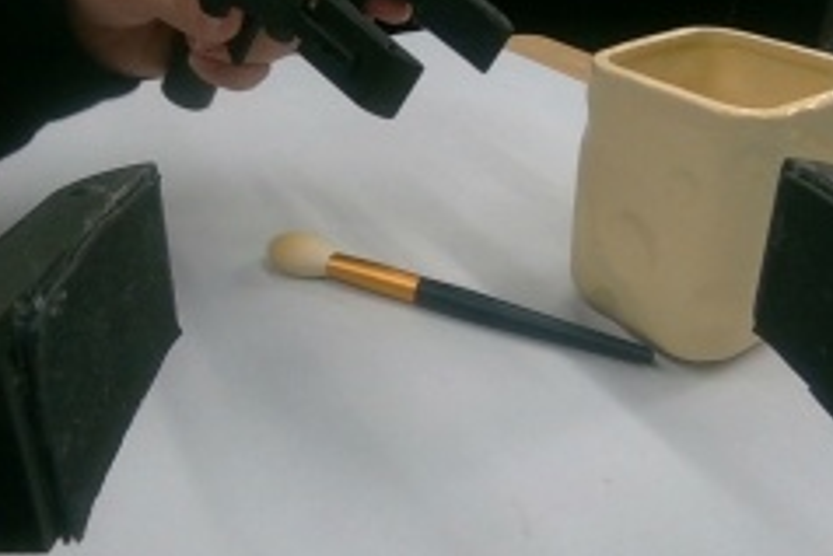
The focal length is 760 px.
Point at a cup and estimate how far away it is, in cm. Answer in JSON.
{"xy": [705, 183], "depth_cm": 25.9}
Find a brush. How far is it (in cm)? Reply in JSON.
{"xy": [460, 298], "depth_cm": 33.0}
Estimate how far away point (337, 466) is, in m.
0.262
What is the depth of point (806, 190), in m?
0.084
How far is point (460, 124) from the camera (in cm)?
52.3
